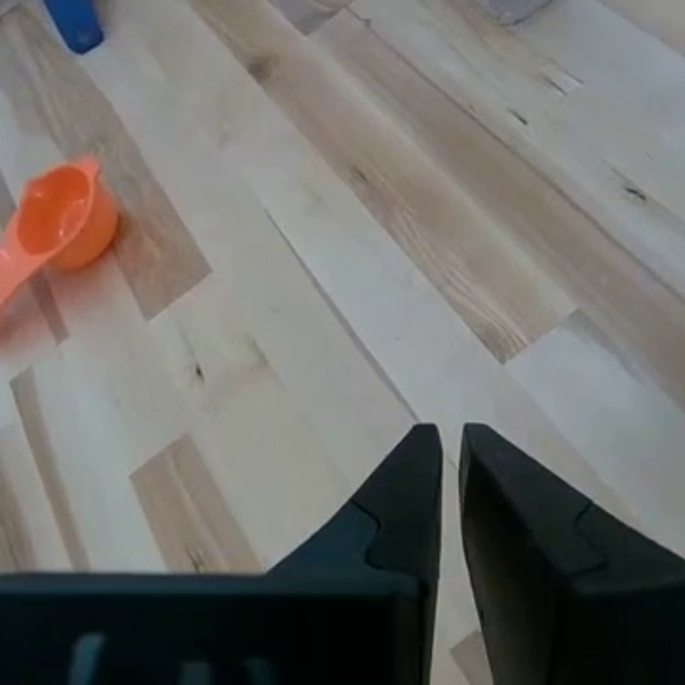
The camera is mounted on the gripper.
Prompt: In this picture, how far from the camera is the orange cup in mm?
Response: 357

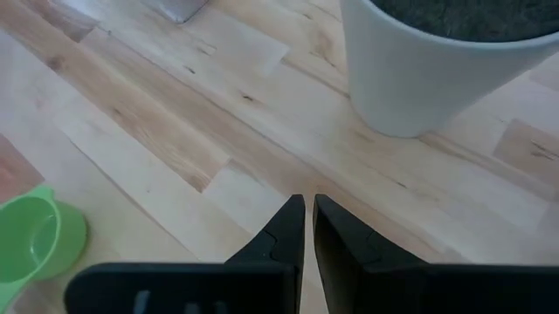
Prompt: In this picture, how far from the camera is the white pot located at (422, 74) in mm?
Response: 152

